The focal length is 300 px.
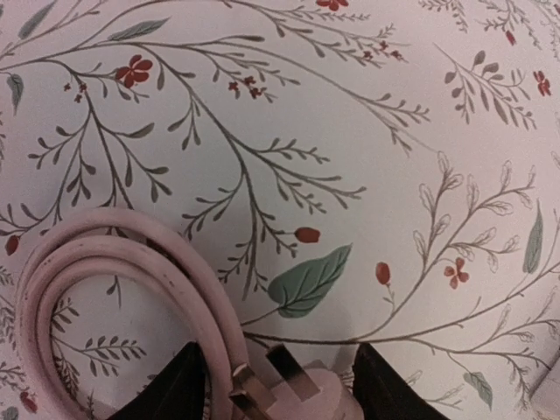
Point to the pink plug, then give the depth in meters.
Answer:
[293,385], 0.084 meters

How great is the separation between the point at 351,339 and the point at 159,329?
0.069m

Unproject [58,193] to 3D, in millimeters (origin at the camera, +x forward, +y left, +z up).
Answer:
(99, 89, 5)

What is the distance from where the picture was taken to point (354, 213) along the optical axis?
102 mm

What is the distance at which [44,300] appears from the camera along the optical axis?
0.090 m

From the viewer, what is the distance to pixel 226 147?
103mm

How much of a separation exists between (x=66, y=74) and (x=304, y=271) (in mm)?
134

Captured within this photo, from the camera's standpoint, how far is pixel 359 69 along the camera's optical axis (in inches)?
4.22

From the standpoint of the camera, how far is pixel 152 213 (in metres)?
0.100

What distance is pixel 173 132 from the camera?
0.337 feet

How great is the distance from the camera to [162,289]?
0.310ft

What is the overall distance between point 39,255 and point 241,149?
90mm

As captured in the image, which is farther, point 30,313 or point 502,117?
point 502,117

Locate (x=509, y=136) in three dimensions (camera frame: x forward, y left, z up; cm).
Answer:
(10.8, -10.8, 3.3)

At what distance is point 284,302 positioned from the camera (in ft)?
0.324

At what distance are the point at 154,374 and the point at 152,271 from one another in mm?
43
